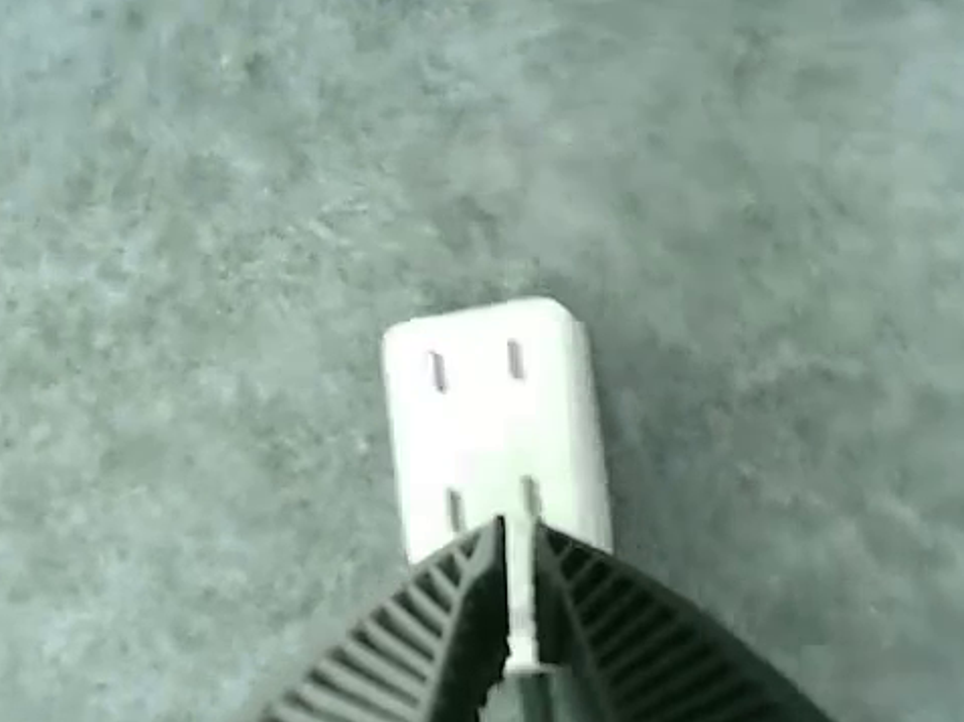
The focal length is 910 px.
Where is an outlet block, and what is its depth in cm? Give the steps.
Pixel: (488, 417)
Opposite edges: (480, 308), (523, 667)
Apparent span = sqrt((523 - 480)^2 + (667 - 308)^2) = 362 px
Actual span: about 5.3 cm
Depth = focal length * actual span / apparent span = 910 * 5.3 / 362 = 13.3 cm
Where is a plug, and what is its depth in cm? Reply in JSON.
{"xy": [522, 619], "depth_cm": 13.0}
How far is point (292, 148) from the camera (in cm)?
16.8
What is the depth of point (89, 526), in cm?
15.7
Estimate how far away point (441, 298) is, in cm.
16.4
